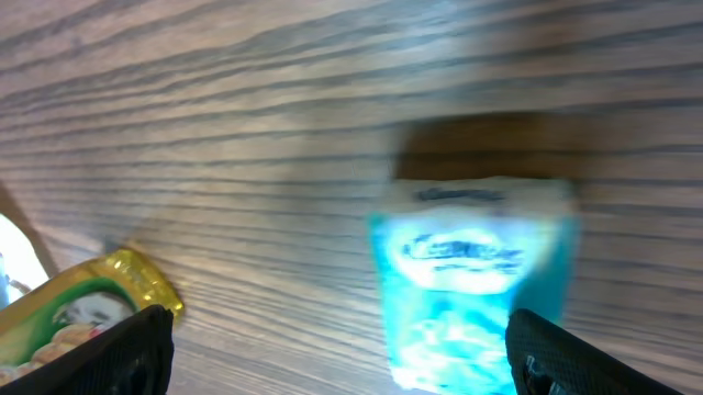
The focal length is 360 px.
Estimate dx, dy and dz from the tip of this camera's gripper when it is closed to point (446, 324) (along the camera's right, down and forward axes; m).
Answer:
(0.029, 0.003, 0.008)

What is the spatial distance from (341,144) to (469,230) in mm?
53

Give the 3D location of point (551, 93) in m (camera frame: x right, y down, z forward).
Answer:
(0.054, -0.027, 0.094)

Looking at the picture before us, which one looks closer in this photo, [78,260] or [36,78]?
[36,78]

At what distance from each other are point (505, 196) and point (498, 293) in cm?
2.6

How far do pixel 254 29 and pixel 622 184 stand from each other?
119mm

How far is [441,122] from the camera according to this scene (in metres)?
0.107

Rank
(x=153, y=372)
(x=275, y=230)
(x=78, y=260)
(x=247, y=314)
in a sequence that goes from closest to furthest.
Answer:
(x=153, y=372)
(x=275, y=230)
(x=247, y=314)
(x=78, y=260)

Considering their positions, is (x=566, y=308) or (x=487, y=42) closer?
(x=487, y=42)

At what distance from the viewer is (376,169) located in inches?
4.81

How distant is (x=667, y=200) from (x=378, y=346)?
0.397 ft

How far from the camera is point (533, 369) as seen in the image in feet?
0.276

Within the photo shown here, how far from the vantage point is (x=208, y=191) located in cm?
15.5

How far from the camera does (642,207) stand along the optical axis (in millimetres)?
99

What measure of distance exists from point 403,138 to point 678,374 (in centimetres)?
12.2

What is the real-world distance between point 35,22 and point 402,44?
0.150m

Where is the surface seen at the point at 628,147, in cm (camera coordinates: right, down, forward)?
(7.5, -1.3, 9.4)

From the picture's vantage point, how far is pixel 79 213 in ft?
0.647

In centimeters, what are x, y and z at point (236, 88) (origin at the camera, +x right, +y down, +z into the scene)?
(-4.0, -3.8, 12.6)

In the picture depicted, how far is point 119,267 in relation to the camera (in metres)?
0.185

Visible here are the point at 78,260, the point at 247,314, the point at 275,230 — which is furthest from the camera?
the point at 78,260

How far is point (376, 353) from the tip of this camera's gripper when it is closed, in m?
0.084

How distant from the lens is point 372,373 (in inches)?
6.90

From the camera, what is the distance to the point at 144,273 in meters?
0.190

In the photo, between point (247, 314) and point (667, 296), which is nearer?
point (667, 296)

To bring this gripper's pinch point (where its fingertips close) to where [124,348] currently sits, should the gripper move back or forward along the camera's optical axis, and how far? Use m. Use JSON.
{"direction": "back", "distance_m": 0.019}

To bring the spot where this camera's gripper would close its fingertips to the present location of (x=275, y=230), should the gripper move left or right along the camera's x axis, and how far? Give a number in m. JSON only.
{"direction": "left", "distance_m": 0.031}
